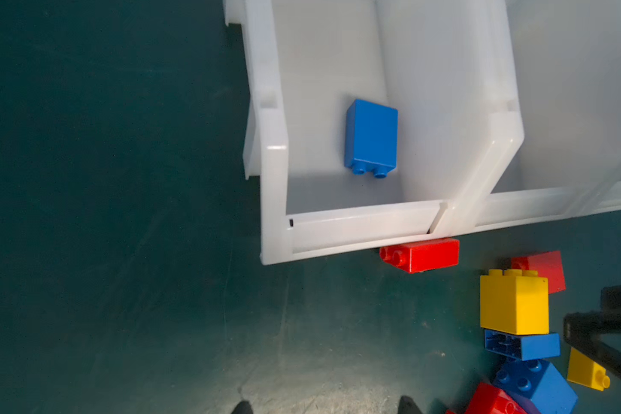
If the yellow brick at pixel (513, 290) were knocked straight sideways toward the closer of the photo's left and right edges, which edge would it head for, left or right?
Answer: right
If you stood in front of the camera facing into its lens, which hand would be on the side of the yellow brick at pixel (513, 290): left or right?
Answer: left
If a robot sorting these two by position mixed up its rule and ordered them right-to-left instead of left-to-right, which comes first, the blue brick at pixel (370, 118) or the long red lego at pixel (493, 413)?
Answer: the long red lego
